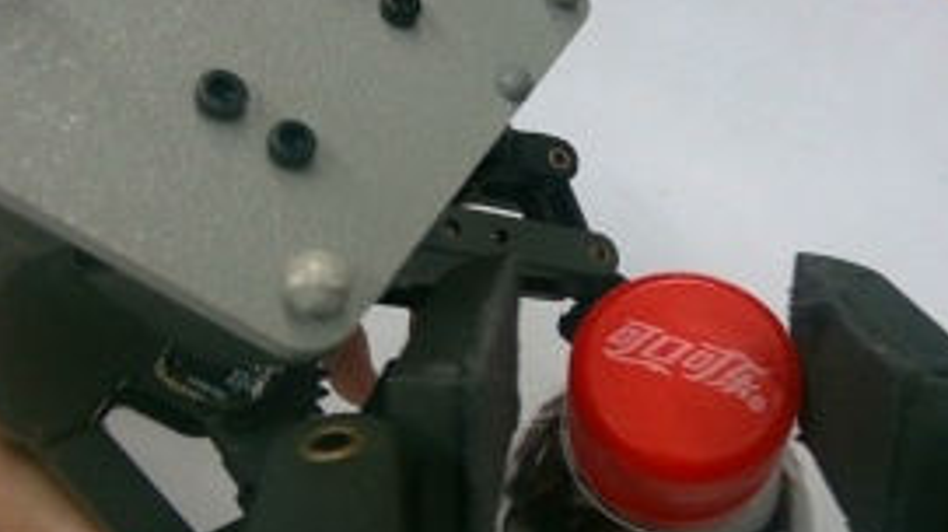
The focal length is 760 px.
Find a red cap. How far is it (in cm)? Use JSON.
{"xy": [683, 383], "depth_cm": 9.3}
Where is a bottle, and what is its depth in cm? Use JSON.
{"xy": [666, 435], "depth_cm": 9.7}
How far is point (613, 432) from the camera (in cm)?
9.7
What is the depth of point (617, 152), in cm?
39.2
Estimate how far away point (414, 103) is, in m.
0.067
